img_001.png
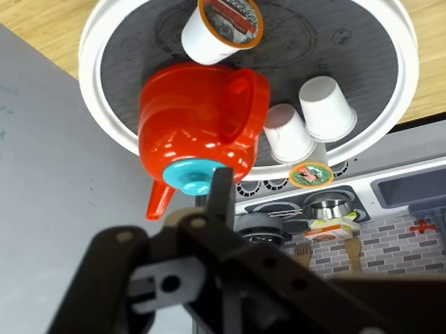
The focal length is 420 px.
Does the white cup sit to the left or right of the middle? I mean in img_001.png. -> right
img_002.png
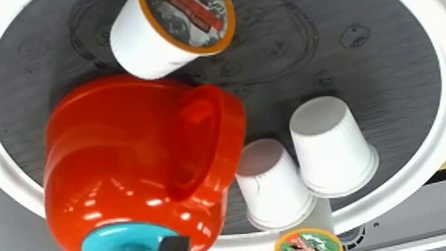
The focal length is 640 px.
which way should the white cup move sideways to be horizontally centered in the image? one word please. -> left
